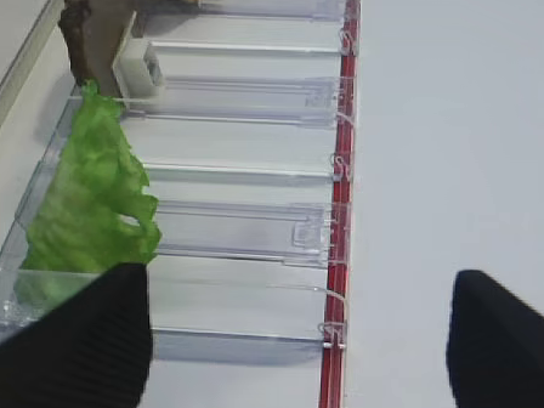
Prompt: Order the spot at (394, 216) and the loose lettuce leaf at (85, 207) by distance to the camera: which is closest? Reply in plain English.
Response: That's the loose lettuce leaf at (85, 207).

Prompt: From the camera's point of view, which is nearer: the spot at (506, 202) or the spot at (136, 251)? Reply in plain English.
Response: The spot at (136, 251), I think.

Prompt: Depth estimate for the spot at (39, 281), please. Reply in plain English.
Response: Estimated at 0.311 meters.

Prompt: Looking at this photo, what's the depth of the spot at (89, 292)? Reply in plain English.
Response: Roughly 0.105 meters.

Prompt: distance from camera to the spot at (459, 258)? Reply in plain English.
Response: Its depth is about 0.325 meters.

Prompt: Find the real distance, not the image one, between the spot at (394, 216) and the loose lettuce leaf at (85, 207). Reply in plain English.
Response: ~0.169 meters

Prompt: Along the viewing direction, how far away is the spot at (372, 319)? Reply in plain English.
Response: Approximately 0.308 meters.

